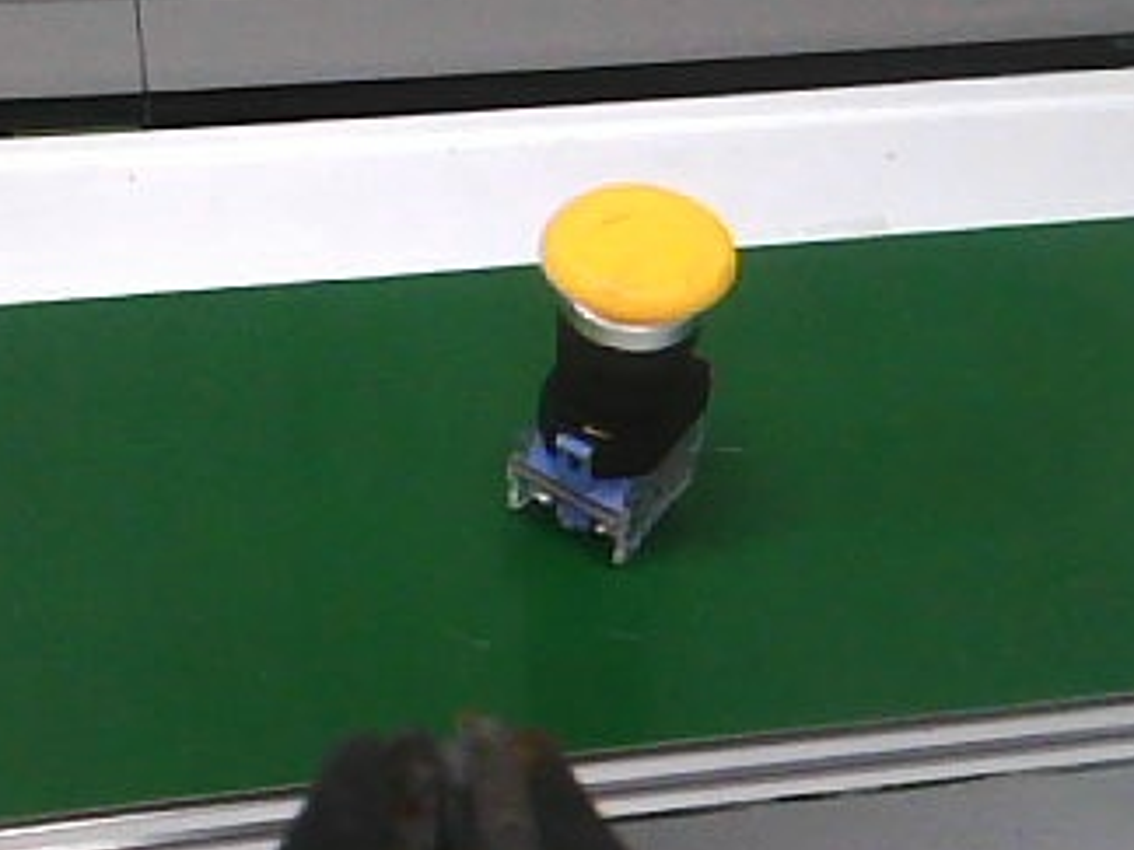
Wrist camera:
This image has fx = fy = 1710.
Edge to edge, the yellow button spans 3.6 centimeters.
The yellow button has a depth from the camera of 32.2 centimeters.
